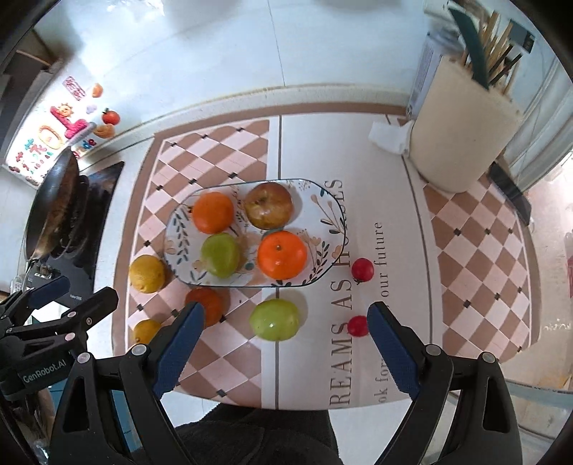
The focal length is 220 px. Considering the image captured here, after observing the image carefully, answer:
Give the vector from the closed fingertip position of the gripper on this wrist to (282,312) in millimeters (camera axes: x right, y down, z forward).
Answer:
(-4, 45, 120)

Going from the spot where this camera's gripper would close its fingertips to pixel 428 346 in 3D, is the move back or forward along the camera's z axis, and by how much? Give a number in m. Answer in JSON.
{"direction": "back", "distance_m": 0.063}

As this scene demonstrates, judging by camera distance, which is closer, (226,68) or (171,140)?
(226,68)

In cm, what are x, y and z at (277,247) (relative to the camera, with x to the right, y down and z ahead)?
(-0.9, 0.5, 26.0)

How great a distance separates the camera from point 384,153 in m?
0.345

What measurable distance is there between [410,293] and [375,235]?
0.327ft

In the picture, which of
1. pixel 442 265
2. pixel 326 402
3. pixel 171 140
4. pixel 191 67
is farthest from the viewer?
pixel 171 140

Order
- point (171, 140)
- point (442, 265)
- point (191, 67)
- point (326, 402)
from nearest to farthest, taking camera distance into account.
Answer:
point (326, 402) < point (442, 265) < point (191, 67) < point (171, 140)

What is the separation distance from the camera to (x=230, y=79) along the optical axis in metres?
0.346

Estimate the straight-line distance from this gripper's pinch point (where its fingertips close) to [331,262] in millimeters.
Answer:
157

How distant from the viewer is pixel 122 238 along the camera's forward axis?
14.54 inches

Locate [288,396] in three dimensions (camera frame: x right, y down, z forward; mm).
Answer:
(5, 211, 253)

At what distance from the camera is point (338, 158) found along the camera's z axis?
35.3 centimetres

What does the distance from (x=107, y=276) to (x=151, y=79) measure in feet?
1.392

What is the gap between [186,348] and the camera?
0.088 m

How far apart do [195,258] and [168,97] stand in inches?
14.54

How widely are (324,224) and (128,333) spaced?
395 mm

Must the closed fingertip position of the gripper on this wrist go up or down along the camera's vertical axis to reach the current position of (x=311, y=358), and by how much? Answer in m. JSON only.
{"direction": "down", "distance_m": 0.118}

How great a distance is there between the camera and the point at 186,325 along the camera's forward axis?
90 mm

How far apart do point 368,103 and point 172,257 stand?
49.2cm

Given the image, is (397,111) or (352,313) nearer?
(352,313)

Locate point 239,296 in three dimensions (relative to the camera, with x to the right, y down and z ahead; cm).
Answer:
(-6.5, 7.6, 30.5)

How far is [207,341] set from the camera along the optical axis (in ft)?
0.952

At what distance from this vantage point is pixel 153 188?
392 mm

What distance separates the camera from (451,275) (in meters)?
0.268

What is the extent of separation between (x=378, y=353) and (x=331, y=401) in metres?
0.093

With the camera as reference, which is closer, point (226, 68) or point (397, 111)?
point (226, 68)
